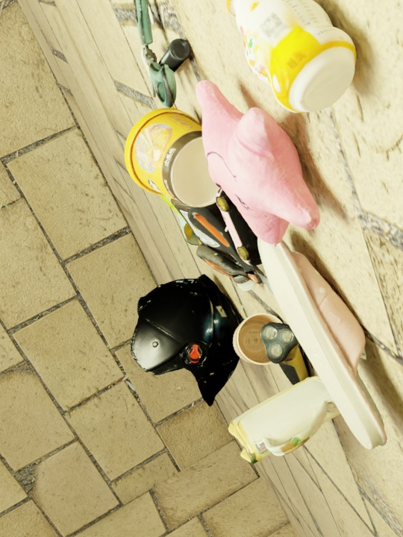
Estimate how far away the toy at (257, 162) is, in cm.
67.5
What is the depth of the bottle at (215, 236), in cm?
103.4
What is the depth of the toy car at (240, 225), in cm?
85.8
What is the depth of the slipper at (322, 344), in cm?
77.2
